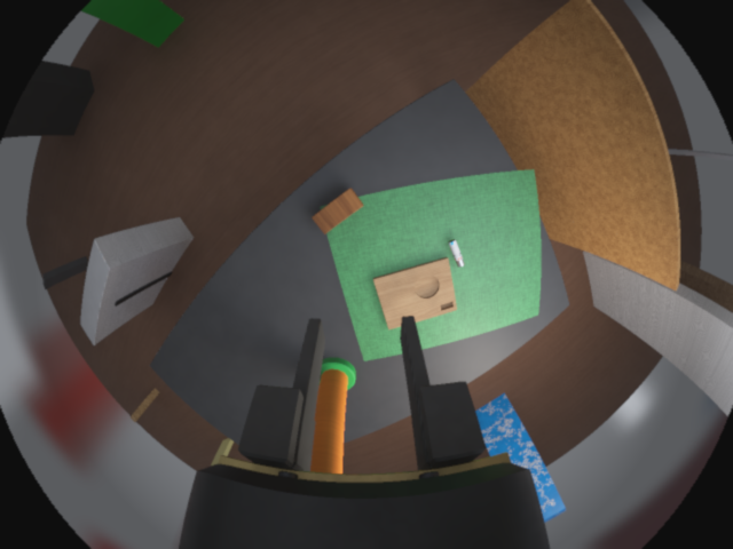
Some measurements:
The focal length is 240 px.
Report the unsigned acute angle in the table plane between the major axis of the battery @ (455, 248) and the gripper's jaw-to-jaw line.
65 deg
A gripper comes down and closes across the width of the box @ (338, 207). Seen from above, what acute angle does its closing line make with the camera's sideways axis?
53 deg
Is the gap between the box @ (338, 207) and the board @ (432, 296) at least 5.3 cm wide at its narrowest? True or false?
true
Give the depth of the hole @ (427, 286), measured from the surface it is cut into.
0.6 cm
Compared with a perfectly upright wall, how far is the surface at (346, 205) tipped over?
90 deg
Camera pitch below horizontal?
72 deg
